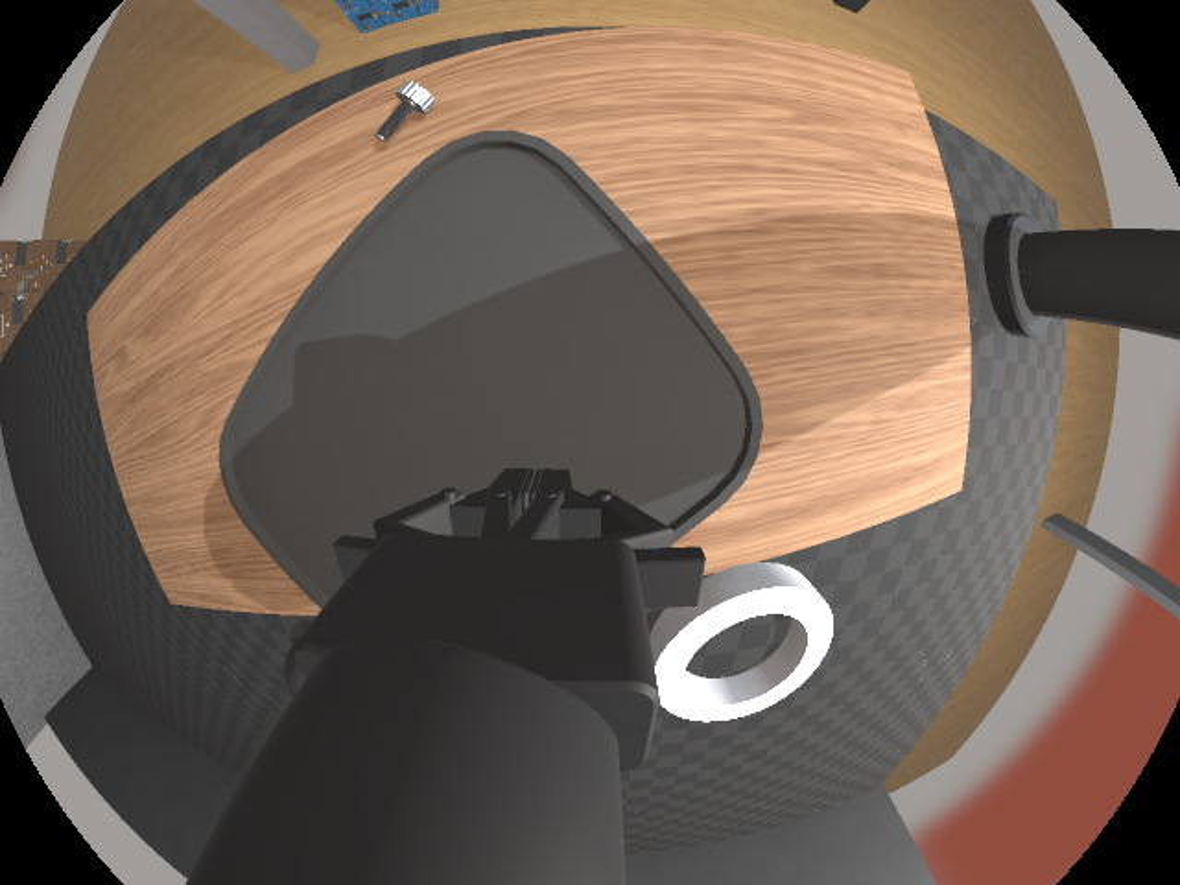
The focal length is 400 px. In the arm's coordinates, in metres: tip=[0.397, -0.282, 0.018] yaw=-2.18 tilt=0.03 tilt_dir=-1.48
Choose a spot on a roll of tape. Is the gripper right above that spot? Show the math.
Roll of tape: pixel (723, 609)
Where the gripper would land: (545, 451)
Gap right in the picture: about 0.084 m
Gap up in the picture: about -0.075 m
Picture right, in the arm's axes = (cos(yaw), sin(yaw)) = (cos(-2.18), sin(-2.18)) = (-0.572, -0.820)
Picture up, in the arm's axes = (-sin(yaw), cos(yaw)) = (0.820, -0.572)
Move = gap right * picture right + gap up * picture up = 0.084 * (-0.572, -0.820) + (-0.075) * (0.820, -0.572) = (-0.110, -0.026) m
Target = tip + move = (0.397, -0.282) + (-0.110, -0.026) = (0.287, -0.308) m
Length of the move = sqrt((-0.110)^2 + (-0.026)^2) = 0.113 m
Lined up (within 0.02 m)? 0.113 >= 0.02, so no
